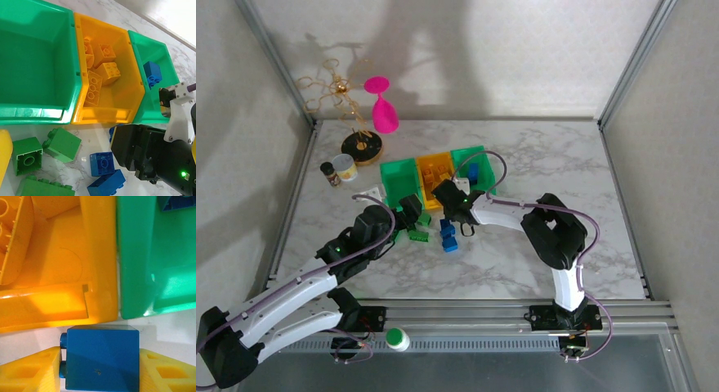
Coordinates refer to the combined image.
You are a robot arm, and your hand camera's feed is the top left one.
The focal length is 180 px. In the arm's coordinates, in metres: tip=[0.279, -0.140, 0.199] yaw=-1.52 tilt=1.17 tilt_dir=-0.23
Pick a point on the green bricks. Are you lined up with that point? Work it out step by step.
Green bricks: at (61, 144)
Going straight down, the gripper lands at: (22, 171)
Gap right in the image ~ 0.039 m
Gap up in the image ~ 0.033 m
Image right, in the arm's axes = (cos(yaw), sin(yaw)) = (cos(-1.52), sin(-1.52)) = (0.051, -0.999)
Image up, in the arm's axes = (-sin(yaw), cos(yaw)) = (0.999, 0.051)
Move = gap right * image right + gap up * image up = 0.039 * (0.051, -0.999) + 0.033 * (0.999, 0.051) = (0.035, -0.037) m
Goal = tip + move = (0.279, -0.140) + (0.035, -0.037) = (0.314, -0.177) m
Length of the move = sqrt(0.035**2 + (-0.037)**2) = 0.051 m
Lined up (within 0.02 m)? 0.051 >= 0.02, so no
